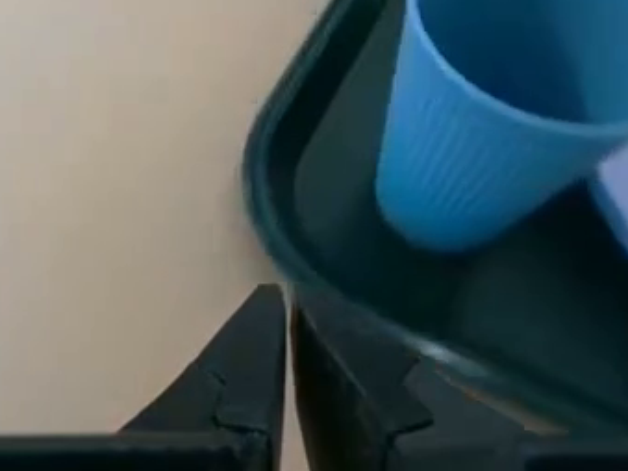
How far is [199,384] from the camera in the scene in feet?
0.22

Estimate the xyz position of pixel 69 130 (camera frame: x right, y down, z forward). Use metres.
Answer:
(-0.120, -0.051, 0.279)

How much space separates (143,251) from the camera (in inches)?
10.13

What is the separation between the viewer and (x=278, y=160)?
27.5 centimetres

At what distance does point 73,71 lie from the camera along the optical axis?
29.6cm

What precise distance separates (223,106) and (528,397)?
18.8 cm

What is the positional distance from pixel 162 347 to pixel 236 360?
0.576 ft

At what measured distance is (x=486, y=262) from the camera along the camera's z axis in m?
0.27

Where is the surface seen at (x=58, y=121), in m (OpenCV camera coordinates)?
(-0.126, -0.056, 0.281)

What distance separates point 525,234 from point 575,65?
84 mm

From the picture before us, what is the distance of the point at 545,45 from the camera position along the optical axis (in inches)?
8.73

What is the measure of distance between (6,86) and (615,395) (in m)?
0.31

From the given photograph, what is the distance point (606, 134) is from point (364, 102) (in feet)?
0.48

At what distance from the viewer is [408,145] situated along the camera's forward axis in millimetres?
218

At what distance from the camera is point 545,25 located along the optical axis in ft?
0.72

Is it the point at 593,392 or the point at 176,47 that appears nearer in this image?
the point at 593,392

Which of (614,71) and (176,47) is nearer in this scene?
(614,71)

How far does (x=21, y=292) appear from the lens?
240 mm

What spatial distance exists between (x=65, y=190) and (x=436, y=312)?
0.565 ft

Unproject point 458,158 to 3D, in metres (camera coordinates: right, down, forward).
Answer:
(0.046, -0.025, 0.200)
